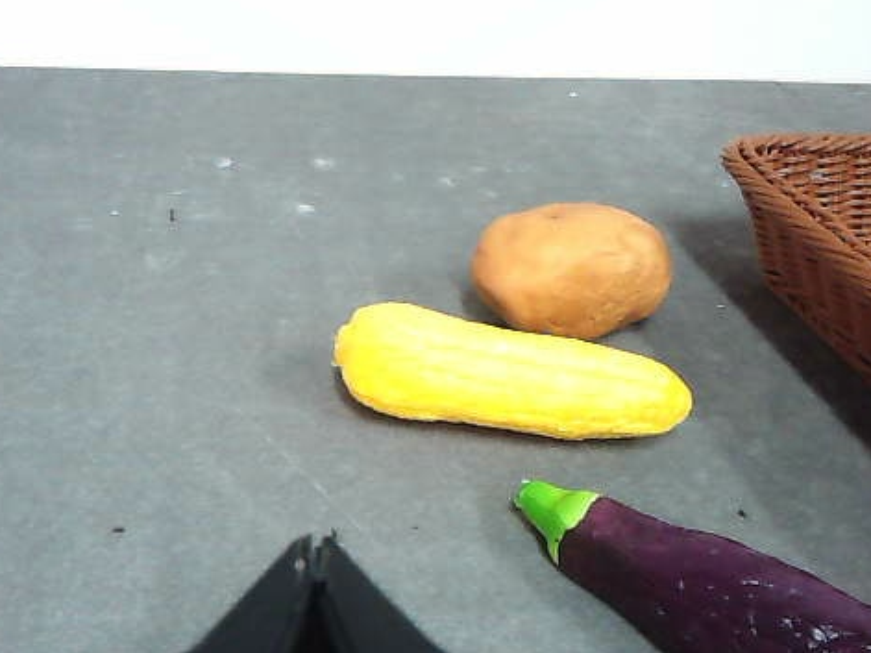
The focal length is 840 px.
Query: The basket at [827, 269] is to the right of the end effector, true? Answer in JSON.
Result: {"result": true}
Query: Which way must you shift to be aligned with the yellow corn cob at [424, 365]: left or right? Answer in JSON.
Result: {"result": "right"}
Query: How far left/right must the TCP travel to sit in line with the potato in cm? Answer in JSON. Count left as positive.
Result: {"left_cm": -10.3}
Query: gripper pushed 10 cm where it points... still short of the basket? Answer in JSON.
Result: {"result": true}
